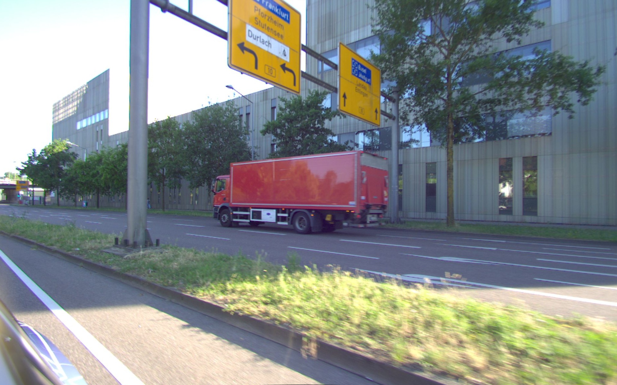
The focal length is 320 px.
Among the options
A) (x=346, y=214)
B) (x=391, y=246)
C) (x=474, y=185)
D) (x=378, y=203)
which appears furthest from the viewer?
(x=474, y=185)

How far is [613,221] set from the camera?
17762 millimetres

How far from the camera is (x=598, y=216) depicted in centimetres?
1814

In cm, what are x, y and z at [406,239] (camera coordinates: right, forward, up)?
(421, 1319, -192)

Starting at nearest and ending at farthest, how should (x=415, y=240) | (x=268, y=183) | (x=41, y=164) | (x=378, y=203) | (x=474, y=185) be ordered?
(x=378, y=203) → (x=415, y=240) → (x=268, y=183) → (x=474, y=185) → (x=41, y=164)

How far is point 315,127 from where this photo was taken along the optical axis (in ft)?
74.0

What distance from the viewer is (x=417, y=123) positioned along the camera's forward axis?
20511 millimetres

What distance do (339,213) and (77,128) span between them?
84.4 metres

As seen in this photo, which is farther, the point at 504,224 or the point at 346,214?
the point at 504,224

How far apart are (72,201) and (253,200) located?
2652 inches

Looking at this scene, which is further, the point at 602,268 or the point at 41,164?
the point at 41,164

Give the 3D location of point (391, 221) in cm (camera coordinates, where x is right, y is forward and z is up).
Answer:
(338, 1232, -113)

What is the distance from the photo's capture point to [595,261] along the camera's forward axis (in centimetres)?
793

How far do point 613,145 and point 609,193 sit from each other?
2611 millimetres

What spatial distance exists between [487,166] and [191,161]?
2391 cm

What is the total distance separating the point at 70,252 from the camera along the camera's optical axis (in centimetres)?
774

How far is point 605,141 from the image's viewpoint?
1802 cm

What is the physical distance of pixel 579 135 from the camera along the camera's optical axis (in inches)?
737

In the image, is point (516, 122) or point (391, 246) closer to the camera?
point (391, 246)

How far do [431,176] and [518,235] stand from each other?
419 inches

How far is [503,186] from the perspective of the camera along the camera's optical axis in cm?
2131

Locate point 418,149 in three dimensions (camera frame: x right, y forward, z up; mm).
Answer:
(8829, 24624, 3137)

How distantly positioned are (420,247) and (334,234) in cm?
431
